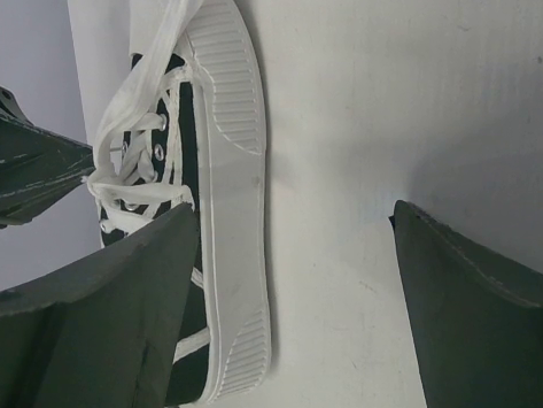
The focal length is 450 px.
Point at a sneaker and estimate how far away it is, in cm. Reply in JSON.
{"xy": [185, 116], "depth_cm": 20.7}
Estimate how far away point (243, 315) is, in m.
0.231
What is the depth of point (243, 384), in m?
0.243
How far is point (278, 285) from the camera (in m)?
0.239
